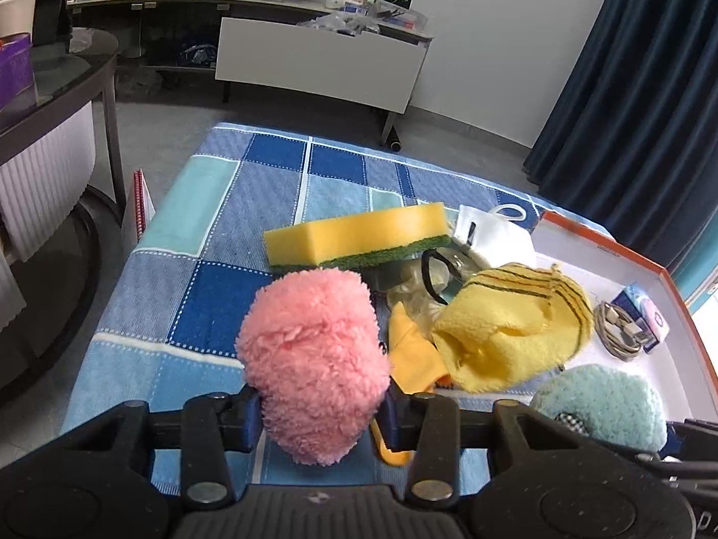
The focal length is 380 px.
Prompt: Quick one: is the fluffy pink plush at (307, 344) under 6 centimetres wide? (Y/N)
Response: Y

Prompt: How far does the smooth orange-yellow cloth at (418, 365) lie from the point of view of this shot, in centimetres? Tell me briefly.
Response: Maybe 19.3 centimetres.

